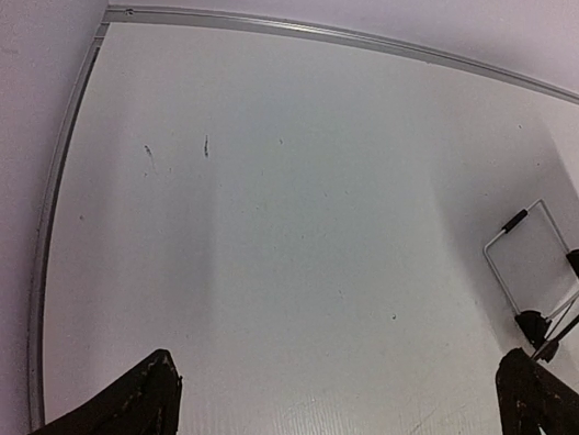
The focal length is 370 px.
(1) how far is the whiteboard at x=281, y=205 in front of gripper along the direction its pointing
(Unit: inches) Tell me briefly.
Solution: 10.5 in more.
(2) For the next grasp on the whiteboard at x=281, y=205, shift left or shift right? Answer in a sentence.
Solution: That's left.
